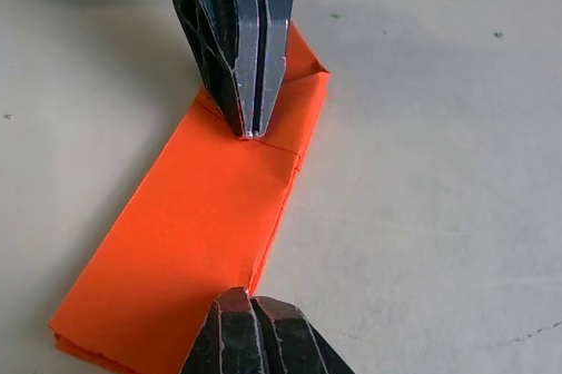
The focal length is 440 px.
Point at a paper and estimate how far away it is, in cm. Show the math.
Position in the image: (193, 235)
Edges: (150, 170), (269, 247)
Apparent size = √((269 − 150)² + (247 − 170)²) = 142 px
Actual size ≈ 3.6 cm
Depth = focal length × actual size / apparent size = 440 × 3.6 / 142 = 11.2 cm
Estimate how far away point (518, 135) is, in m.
0.140
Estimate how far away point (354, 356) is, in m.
0.098
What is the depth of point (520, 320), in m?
0.110
